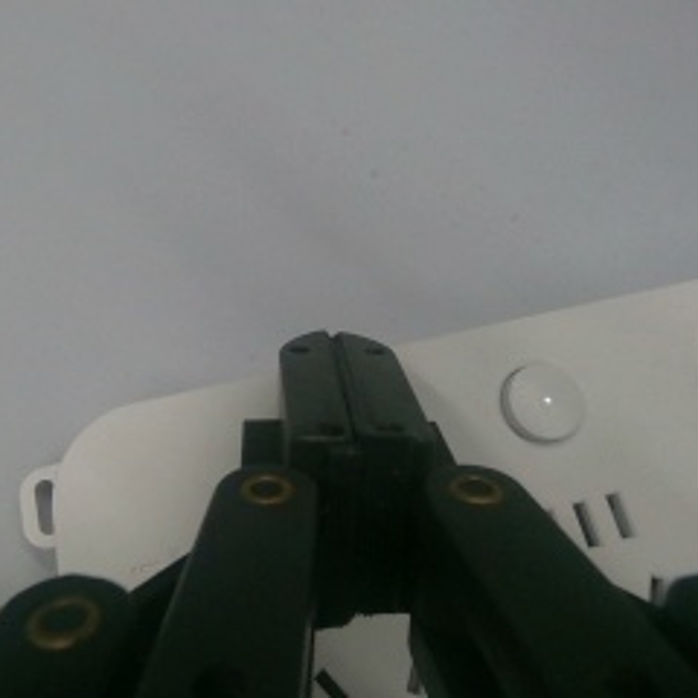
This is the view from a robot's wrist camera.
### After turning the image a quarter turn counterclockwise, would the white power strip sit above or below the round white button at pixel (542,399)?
Above.

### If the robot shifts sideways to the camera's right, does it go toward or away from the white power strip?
Toward.

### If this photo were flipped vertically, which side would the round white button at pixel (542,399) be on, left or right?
Right.

